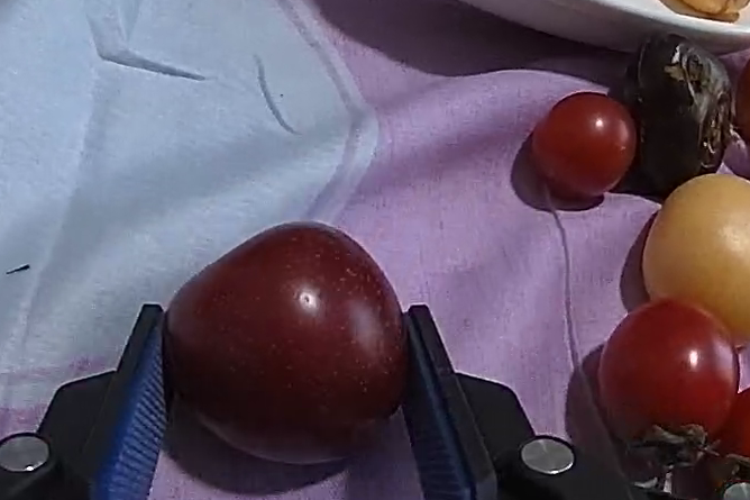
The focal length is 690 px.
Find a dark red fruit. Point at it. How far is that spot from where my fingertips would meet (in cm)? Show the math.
Where the fingertips would meet: at (285, 328), depth ≈ 13.1 cm
Dark red fruit: at (285, 339), depth ≈ 9.6 cm
Ahead = object depth - fingertip depth = 9.6 - 13.1 = -3.5 cm
Right of the fingertips ≈ 0.0 cm
Down from the fingertips ≈ -0.7 cm
Straight-line distance = sqrt(ahead^2 + right^2 + down^2) = sqrt((-3.5)^2 + 0.0^2 + (-0.7)^2) = 3.6 cm
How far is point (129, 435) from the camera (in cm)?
8.7
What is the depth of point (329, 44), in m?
0.196
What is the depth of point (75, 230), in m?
0.141
